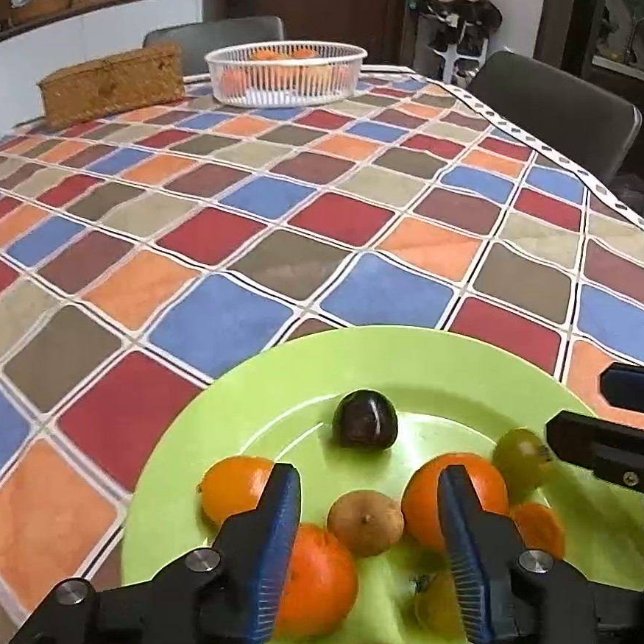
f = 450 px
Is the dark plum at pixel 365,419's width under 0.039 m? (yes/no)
yes
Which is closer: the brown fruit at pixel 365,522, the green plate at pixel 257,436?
The brown fruit, by the look of it.
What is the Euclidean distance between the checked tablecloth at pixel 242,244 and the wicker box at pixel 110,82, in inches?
Roughly 21.4 in in a straight line.
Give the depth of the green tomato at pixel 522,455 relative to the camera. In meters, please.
That's 0.176 m.
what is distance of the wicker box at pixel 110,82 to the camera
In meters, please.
About 0.541 m from the camera.
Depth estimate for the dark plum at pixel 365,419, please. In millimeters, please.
I'd estimate 186 mm.
